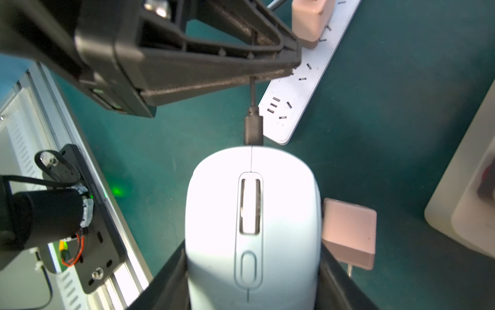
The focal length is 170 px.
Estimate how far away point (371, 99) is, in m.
0.181
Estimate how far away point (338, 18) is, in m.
0.174
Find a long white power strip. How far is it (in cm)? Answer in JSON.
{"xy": [289, 92], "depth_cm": 17.7}
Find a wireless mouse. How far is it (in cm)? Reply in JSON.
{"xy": [253, 202], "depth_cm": 6.9}
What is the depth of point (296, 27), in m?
0.161
